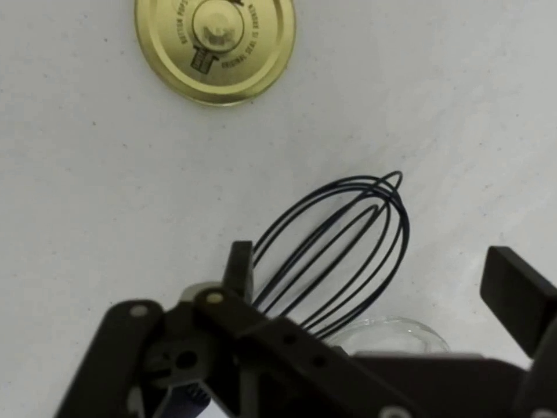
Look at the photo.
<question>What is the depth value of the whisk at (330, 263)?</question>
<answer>Roughly 9.0 inches</answer>
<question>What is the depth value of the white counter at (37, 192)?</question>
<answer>Roughly 7.6 inches</answer>
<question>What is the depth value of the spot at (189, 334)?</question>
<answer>Roughly 4.4 inches</answer>
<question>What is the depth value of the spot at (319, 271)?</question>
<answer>Roughly 9.1 inches</answer>
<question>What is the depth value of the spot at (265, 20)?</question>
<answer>Roughly 7.0 inches</answer>
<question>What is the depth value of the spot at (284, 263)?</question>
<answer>Roughly 8.8 inches</answer>
